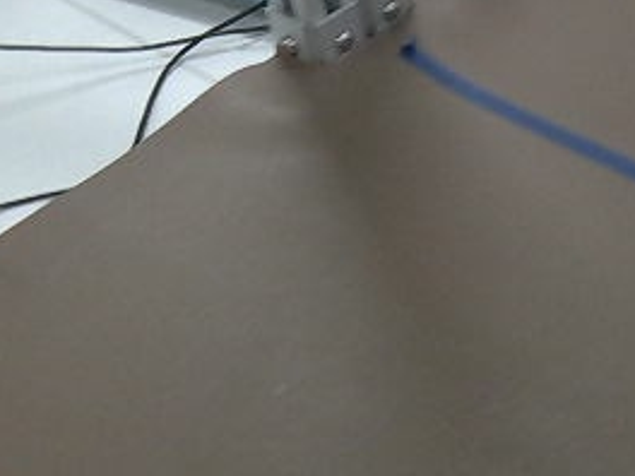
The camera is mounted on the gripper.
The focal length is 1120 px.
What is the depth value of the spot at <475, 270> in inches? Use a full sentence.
In camera coordinates, the spot at <475, 270> has a depth of 16.8 inches.
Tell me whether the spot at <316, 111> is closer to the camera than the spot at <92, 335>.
No.
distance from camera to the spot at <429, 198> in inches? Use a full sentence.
The range from the camera to the spot at <429, 198> is 18.1 inches.
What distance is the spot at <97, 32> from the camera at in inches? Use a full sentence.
Seen from the camera, the spot at <97, 32> lies at a depth of 30.7 inches.
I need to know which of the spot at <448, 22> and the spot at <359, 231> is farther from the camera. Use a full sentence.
Of the spot at <448, 22> and the spot at <359, 231>, the camera is farther from the spot at <448, 22>.
